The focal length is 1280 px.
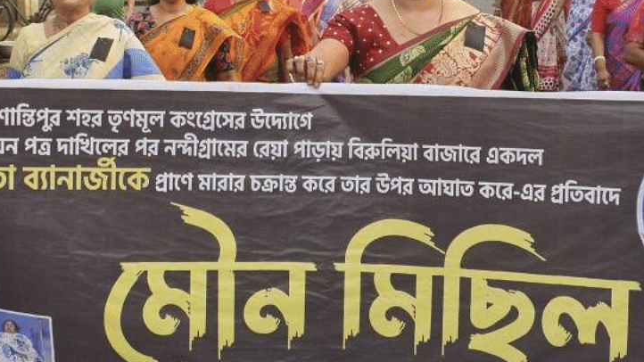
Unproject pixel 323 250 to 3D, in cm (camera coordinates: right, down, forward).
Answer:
(0, 16, 287)

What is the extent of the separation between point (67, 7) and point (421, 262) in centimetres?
178

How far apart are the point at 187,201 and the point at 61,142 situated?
0.32 metres

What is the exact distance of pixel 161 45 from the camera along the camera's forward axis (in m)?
5.24

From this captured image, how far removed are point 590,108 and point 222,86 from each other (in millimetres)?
820

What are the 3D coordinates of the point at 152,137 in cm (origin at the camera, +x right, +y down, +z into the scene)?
(-39, -10, 291)

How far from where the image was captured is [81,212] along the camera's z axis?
2.92m

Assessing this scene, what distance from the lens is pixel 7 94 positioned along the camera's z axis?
2942 millimetres

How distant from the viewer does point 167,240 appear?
2.89 meters

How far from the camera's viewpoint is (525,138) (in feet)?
9.21

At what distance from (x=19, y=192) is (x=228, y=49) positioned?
2551mm

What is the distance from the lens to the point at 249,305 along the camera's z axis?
9.46 feet

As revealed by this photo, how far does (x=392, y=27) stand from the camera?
3.76 metres

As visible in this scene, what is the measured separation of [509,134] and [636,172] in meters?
0.28

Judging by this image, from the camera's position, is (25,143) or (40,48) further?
(40,48)

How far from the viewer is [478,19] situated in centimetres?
374

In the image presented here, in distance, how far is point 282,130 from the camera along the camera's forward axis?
2.90 m

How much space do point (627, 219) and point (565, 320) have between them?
255 mm

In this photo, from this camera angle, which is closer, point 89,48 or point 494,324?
point 494,324

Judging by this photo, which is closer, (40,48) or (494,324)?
(494,324)

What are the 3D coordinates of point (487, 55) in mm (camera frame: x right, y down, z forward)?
(474, -358, 3695)
